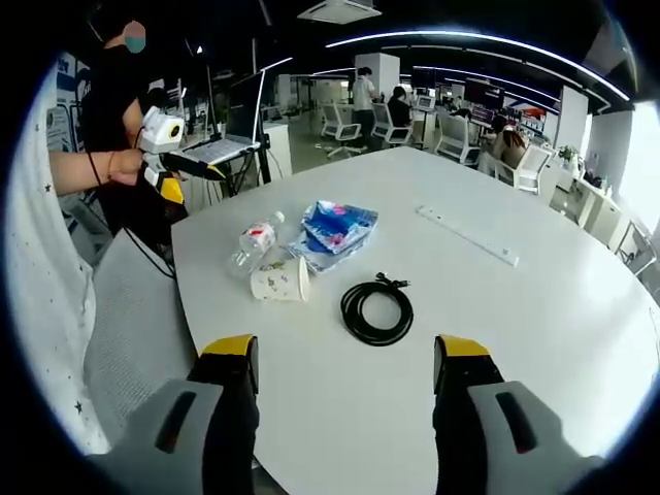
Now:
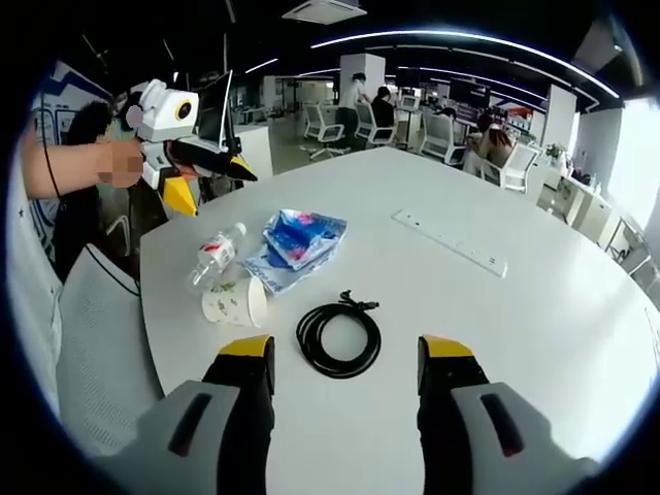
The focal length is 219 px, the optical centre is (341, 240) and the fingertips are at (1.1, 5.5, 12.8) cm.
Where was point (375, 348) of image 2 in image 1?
[409, 320]
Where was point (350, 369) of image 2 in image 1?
[387, 337]
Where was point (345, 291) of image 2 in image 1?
[380, 272]
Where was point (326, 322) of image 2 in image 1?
[365, 297]
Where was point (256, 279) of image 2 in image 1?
[303, 260]
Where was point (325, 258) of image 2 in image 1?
[360, 244]
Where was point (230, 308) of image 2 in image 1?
[280, 284]
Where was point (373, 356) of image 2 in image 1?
[407, 326]
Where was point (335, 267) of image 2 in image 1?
[369, 252]
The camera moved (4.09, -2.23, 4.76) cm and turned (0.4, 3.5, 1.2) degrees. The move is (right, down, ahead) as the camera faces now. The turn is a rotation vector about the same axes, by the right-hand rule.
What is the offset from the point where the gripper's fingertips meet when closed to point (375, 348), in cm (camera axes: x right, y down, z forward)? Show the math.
Match in image 1: (409, 320)
Lens distortion: too large to triangulate
Depth by eye ≈ 25.5 cm
Right of the camera ≈ 4.5 cm
Down from the camera ≈ 14.0 cm
From the fingertips = (right, down, depth) - fingertips = (4.5, 14.0, 25.5) - (1.1, 5.5, 12.8) = (3.4, 8.5, 12.7) cm
If I closed now, would that point be between the fingertips? no
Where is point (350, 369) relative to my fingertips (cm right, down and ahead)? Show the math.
Match in image 1: (387, 337)
Lens distortion: too large to triangulate
Depth by eye ≈ 23.3 cm
Right of the camera ≈ 1.1 cm
Down from the camera ≈ 15.8 cm
From the fingertips = (right, down, depth) - fingertips = (1.1, 15.8, 23.3) - (1.1, 5.5, 12.8) = (0.0, 10.3, 10.5) cm
If I closed now, would that point be between the fingertips? no
